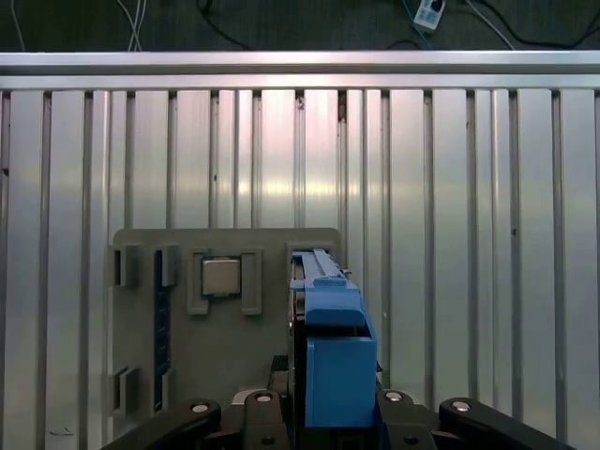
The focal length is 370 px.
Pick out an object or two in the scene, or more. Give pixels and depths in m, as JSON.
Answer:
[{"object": "small square processor chip", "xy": [220, 277], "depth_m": 0.326}, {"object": "holder", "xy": [225, 355], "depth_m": 0.334}, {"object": "slatted metal table", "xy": [469, 234], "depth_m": 0.345}]

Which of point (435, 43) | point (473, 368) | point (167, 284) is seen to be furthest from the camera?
point (435, 43)

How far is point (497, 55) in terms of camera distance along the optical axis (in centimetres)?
34.5

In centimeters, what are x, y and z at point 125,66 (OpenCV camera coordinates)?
(-16.4, -15.5, 35.0)

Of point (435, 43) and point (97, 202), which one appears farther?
point (435, 43)

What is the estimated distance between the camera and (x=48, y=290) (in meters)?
0.345

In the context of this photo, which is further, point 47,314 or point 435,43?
point 435,43

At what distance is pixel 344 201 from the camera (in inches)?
13.75

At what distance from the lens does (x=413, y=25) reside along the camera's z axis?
3.907ft

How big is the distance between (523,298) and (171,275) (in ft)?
1.049

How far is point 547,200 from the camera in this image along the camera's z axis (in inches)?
13.53

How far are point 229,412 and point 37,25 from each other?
5.193 ft

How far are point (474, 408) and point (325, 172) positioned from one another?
0.860 ft

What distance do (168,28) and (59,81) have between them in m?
1.016

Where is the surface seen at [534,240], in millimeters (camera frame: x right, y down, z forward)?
(220, 10, 343)

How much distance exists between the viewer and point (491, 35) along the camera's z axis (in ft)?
3.928

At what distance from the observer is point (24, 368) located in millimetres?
343

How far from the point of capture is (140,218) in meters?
0.347
